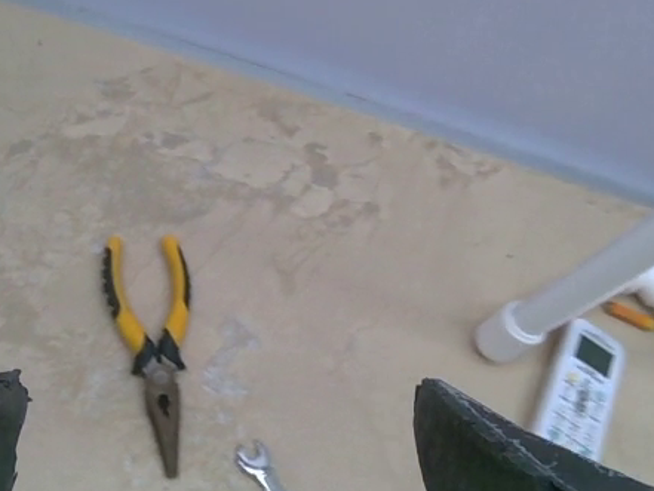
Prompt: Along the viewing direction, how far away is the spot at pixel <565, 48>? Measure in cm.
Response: 56.3 cm

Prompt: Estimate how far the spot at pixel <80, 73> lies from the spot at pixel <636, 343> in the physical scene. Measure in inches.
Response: 20.1 in

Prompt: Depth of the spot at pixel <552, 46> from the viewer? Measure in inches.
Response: 22.2 in

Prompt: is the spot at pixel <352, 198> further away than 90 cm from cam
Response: no

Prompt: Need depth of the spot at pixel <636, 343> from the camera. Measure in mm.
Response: 562 mm

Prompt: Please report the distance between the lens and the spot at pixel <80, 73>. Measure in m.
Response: 0.497 m

